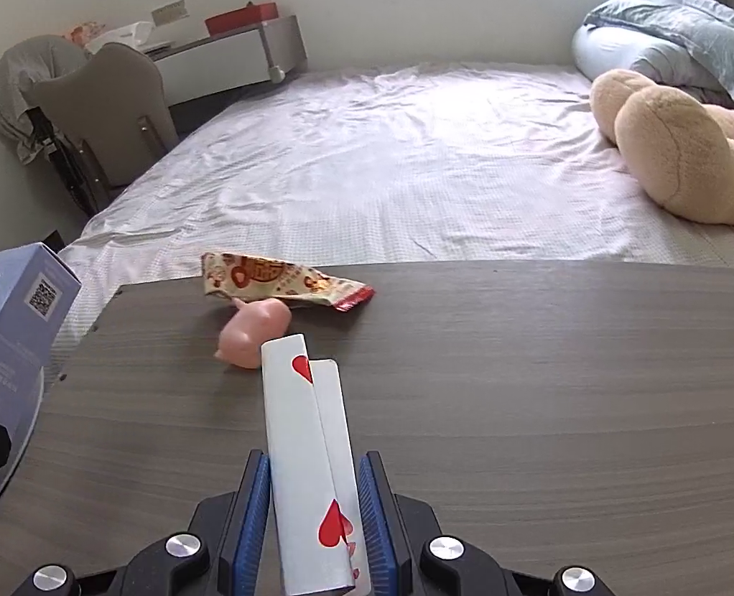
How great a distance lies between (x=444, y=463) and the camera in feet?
0.649

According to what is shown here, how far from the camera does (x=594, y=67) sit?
42.88 inches

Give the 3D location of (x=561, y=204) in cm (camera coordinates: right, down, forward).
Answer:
(27.1, -13.5, 56.5)

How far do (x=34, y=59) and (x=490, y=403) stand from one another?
1702 millimetres

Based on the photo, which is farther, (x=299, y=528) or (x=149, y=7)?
(x=149, y=7)

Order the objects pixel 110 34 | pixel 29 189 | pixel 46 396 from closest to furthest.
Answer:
pixel 46 396 < pixel 110 34 < pixel 29 189

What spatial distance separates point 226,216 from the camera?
65.6 cm

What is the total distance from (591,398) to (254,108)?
1307mm

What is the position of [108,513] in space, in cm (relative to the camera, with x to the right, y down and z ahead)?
(-14.0, 11.6, 18.9)

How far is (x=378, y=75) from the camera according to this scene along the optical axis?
4.465 feet

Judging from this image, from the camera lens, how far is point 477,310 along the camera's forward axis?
278mm

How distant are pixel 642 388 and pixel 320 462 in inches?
7.79

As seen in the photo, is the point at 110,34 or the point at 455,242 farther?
the point at 110,34

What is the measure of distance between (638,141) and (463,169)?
0.930 feet

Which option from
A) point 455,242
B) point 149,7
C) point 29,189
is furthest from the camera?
point 149,7

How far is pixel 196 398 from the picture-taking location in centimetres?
24.9

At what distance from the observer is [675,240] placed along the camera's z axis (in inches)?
18.84

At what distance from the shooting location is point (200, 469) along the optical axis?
0.688ft

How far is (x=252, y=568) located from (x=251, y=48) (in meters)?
1.443

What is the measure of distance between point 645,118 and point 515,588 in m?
0.595

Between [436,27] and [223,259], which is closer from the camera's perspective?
[223,259]

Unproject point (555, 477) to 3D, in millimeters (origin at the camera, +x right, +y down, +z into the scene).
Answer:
(91, 81, 182)

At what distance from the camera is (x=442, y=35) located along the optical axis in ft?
4.794
